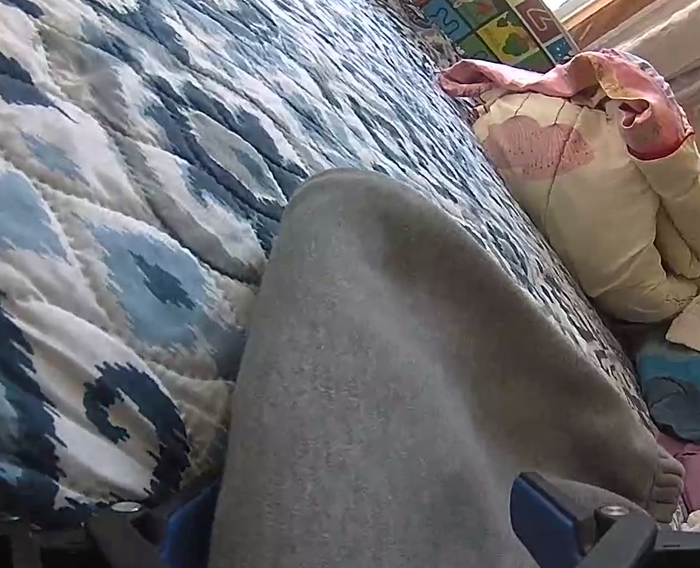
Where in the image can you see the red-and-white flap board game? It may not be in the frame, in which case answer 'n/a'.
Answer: n/a
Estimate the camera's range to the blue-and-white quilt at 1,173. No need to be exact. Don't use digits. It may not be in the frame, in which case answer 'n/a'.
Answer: thirteen centimetres
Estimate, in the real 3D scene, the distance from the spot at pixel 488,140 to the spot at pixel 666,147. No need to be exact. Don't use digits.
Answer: thirty-eight centimetres
